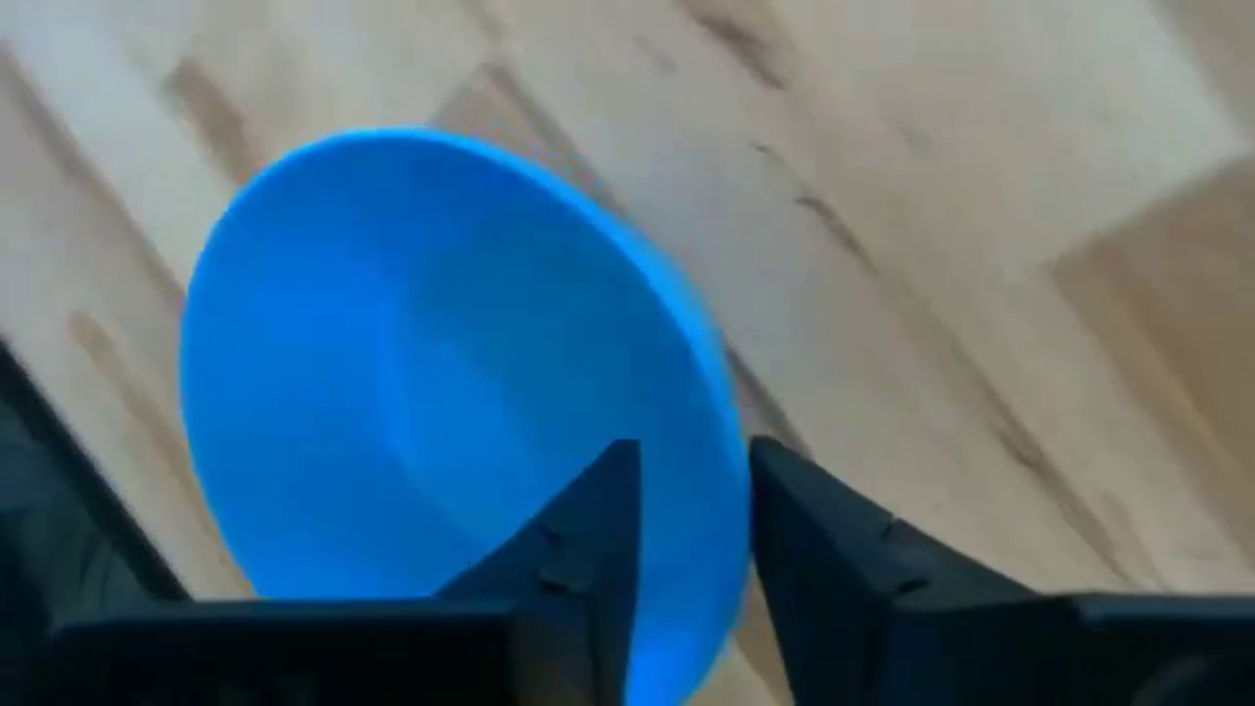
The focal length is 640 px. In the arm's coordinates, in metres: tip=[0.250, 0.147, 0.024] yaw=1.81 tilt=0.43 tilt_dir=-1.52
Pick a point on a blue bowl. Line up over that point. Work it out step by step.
Blue bowl: pixel (446, 332)
Going straight down, the gripper lands at: (753, 399)
Gap right in the image ≈ -0.061 m
Gap up in the image ≈ 0.015 m
Image right, in the arm's axes = (cos(yaw), sin(yaw)) = (cos(1.81), sin(1.81)) = (-0.237, 0.972)
Image up, in the arm's axes = (-sin(yaw), cos(yaw)) = (-0.972, -0.237)
Move = gap right × image right + gap up × image up = -0.061 × (-0.237, 0.972) + 0.015 × (-0.972, -0.237) = (0.000, -0.063) m
Target = tip + move = (0.250, 0.147) + (0.000, -0.063) = (0.250, 0.084) m
Distance to move = √(0.000² + (-0.063)²) = 0.063 m
Lined up before moving (within 0.02 m)? 0.063 ≥ 0.02, so no
